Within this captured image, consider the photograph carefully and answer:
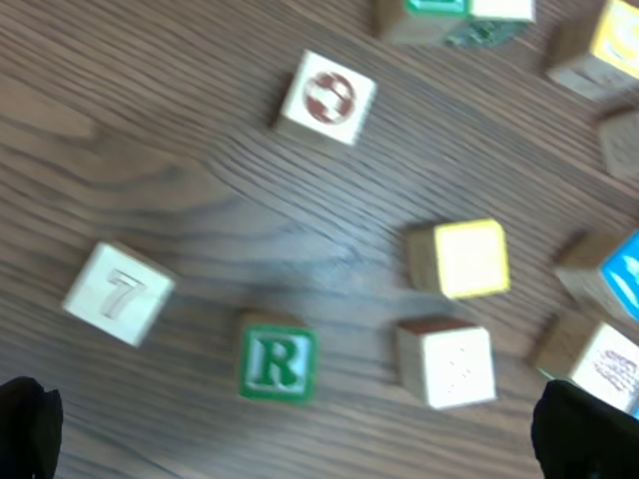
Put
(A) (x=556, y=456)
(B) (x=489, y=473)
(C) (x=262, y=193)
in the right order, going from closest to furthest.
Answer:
(A) (x=556, y=456), (C) (x=262, y=193), (B) (x=489, y=473)

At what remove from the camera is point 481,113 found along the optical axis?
24.3 centimetres

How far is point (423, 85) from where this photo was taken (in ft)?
0.774

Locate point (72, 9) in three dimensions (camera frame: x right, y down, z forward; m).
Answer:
(-0.108, -0.101, 0.199)

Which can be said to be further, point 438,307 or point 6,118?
point 438,307

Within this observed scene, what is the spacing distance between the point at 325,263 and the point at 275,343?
0.051m

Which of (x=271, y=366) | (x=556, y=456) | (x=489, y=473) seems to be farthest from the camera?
(x=489, y=473)

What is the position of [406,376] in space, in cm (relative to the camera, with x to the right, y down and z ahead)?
(3.9, 6.3, 22.4)

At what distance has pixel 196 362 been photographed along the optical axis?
0.687 feet

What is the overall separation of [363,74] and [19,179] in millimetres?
162

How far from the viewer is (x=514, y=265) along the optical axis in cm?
24.6

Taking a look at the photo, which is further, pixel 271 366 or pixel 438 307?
pixel 438 307

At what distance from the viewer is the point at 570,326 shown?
0.239 metres

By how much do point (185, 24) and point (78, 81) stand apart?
5.4 centimetres

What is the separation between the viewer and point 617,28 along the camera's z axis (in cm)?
22.3

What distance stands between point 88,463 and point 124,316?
0.252 ft

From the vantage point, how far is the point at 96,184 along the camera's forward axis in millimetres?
200

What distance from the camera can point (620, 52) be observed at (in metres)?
0.222

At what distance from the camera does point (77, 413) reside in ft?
0.646

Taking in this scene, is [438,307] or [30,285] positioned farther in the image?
[438,307]

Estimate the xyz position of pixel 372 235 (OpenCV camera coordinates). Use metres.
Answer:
(0.024, -0.002, 0.229)

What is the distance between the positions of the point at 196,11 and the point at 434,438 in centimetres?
23.0

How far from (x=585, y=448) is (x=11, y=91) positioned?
0.753ft
